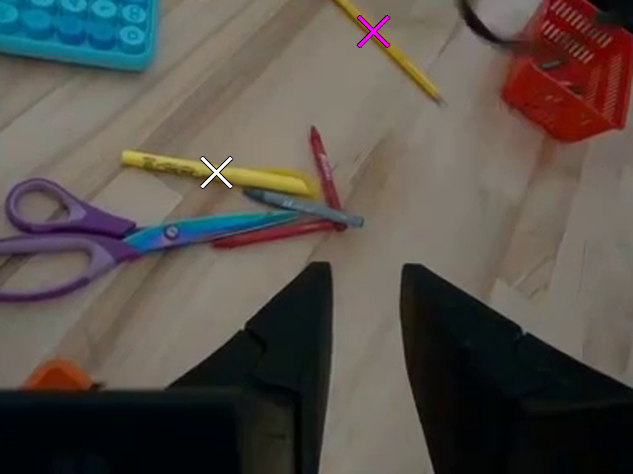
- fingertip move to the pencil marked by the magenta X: 3.4 centimeters to the right, 3.6 centimeters up, 41.8 centimeters forward
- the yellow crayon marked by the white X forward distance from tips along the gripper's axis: 25.3 centimeters
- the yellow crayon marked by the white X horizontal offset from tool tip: 8.5 centimeters to the left
